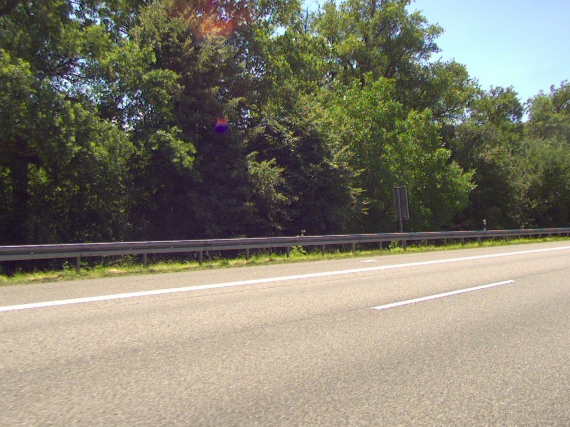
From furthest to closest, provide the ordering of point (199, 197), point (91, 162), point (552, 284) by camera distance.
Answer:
point (199, 197)
point (91, 162)
point (552, 284)

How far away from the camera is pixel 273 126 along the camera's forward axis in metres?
28.5

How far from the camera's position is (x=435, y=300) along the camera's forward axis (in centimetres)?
961

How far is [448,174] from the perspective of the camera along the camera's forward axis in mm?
36902

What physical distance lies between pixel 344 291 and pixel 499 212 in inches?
1560

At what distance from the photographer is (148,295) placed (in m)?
9.46

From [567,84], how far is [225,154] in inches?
2215

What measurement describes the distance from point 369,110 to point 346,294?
88.9 ft

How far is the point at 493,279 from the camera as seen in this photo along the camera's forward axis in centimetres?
1270

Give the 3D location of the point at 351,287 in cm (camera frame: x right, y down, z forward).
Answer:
(133, 147, 1106)

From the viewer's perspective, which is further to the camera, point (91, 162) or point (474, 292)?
point (91, 162)

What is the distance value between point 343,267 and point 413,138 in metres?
21.0

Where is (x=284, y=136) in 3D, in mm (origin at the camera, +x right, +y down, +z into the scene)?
(-80, -4147, 29585)

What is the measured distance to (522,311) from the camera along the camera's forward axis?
28.2ft

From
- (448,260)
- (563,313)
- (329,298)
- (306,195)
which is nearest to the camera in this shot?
(563,313)

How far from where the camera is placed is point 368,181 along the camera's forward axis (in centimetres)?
3500

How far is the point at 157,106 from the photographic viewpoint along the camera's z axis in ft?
73.3

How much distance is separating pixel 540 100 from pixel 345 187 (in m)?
51.0

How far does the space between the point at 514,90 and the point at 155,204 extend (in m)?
63.0

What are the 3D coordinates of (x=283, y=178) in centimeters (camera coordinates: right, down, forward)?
(-14, -172, 2695)

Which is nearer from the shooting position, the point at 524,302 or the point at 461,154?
the point at 524,302

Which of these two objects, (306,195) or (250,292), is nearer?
(250,292)

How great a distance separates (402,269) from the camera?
15111mm
